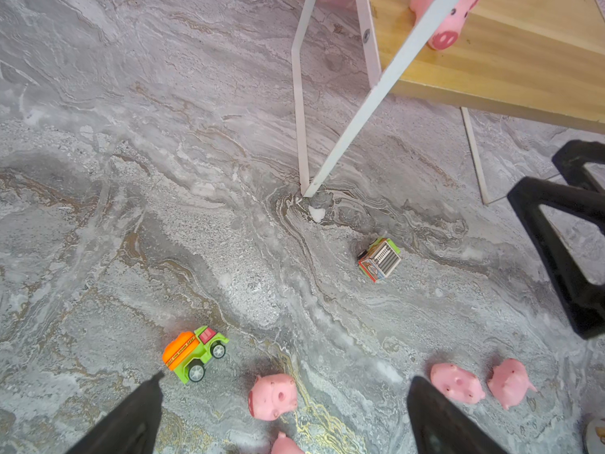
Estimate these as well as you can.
how far the orange-green truck seen at column 194, row 353 from gripper fingers
In cm, please. Reply in plain English.
=> Estimated at 15.5 centimetres.
Looking at the gripper, is the tiny brown-green toy truck seen at column 379, row 259 off to its left or its right? Reply in plain English.
=> The answer is right.
Estimate how far from the lens the tiny brown-green toy truck seen at column 379, row 259 is. In cm, please. Reply in plain English.
=> The depth is 28.3 centimetres.
